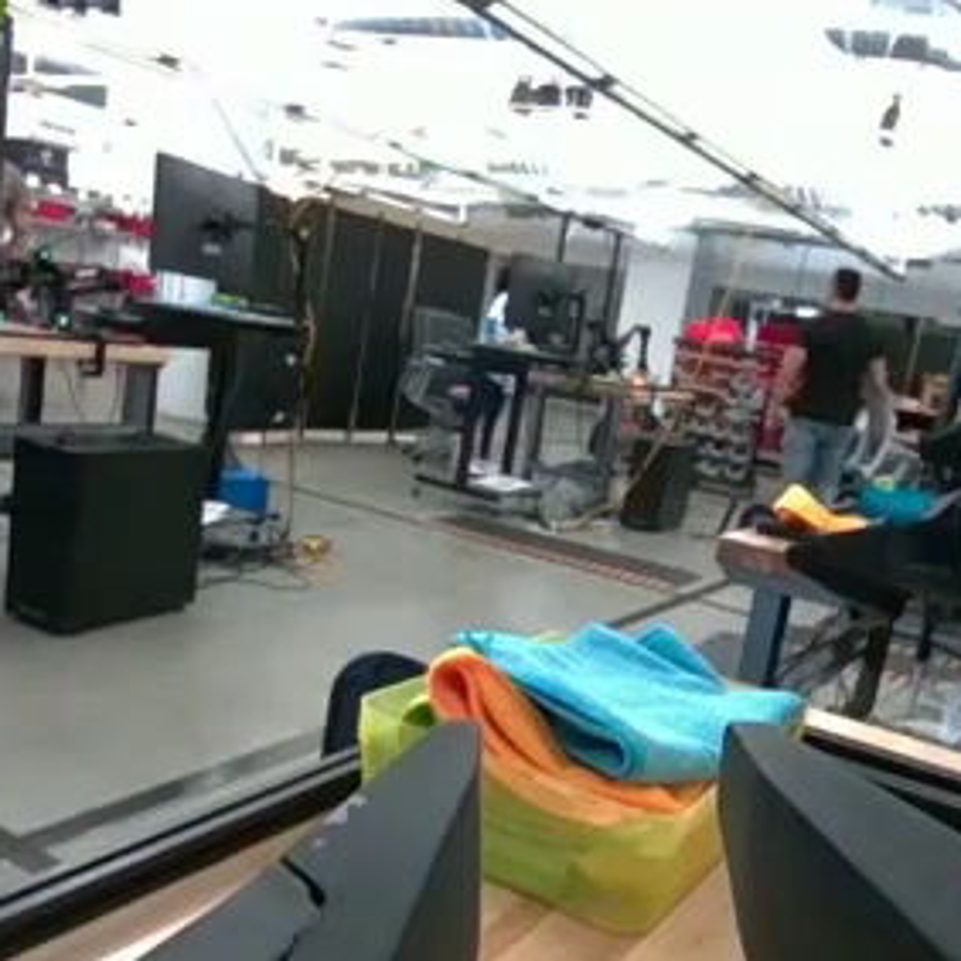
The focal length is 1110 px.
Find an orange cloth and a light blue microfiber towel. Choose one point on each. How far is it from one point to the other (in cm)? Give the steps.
Orange cloth: pixel (478, 696), depth: about 57.0 cm
Light blue microfiber towel: pixel (635, 700), depth: about 61.5 cm
Difference across the image: about 8.6 cm
Depth difference = 61.5 - 57.0 = 4.5 cm
Total distance = sqrt(difference across the image^2 + depth difference^2) = sqrt(8.6^2 + 4.5^2) = 9.7 cm
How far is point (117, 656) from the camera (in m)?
3.232
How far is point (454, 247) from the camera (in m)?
5.712
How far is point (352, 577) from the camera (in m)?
4.441
